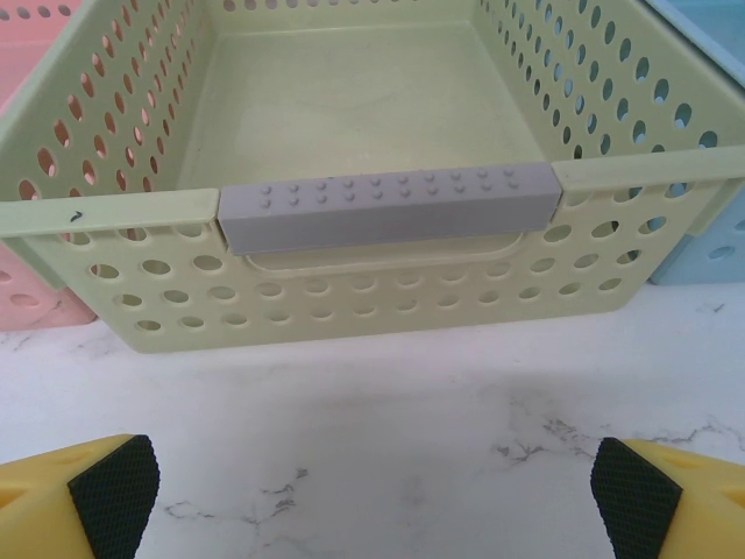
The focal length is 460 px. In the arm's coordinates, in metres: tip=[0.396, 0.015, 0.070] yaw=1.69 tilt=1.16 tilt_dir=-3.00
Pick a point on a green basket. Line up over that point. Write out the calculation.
Green basket: pixel (349, 298)
Going straight down, the gripper lands at: (382, 526)
Gap right in the picture ~ -0.010 m
Gap up in the picture ~ 0.066 m
Picture right, in the arm's axes = (cos(yaw), sin(yaw)) = (cos(1.69), sin(1.69)) = (-0.119, 0.993)
Picture up, in the arm's axes = (-sin(yaw), cos(yaw)) = (-0.993, -0.119)
Move = gap right * picture right + gap up * picture up = -0.010 * (-0.119, 0.993) + 0.066 * (-0.993, -0.119) = (-0.064, -0.018) m
New position = tip + move = (0.396, 0.015) + (-0.064, -0.018) = (0.332, -0.003) m
Length of the move = sqrt((-0.064)**2 + (-0.018)**2) = 0.066 m
Lined up already (within 0.02 m)? 0.066 >= 0.02, so no
